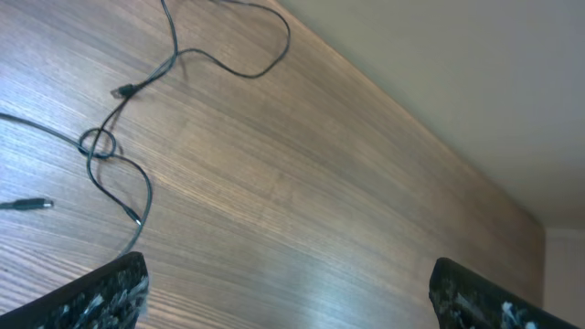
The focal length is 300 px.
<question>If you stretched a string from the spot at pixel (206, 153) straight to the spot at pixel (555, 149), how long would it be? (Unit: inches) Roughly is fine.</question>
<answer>28 in</answer>
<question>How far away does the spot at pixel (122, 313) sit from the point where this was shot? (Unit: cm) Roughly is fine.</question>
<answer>8 cm</answer>
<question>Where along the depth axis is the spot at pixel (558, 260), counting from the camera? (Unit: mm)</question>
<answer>886 mm</answer>
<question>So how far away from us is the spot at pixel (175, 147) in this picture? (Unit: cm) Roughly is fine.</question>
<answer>41 cm</answer>
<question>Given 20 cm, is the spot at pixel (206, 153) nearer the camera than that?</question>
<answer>No</answer>
